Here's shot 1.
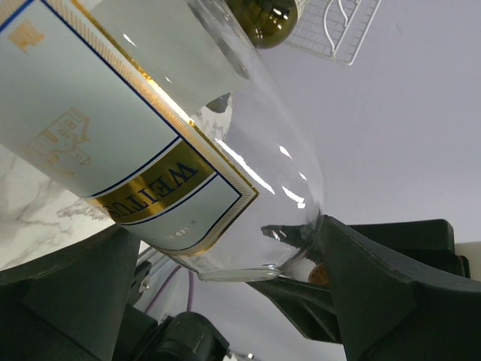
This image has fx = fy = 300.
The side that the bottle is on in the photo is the left.
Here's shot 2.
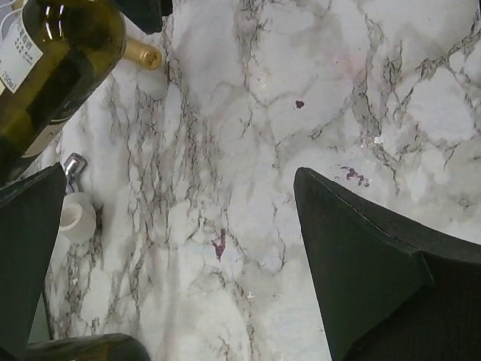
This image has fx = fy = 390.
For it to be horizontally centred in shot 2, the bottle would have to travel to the right.
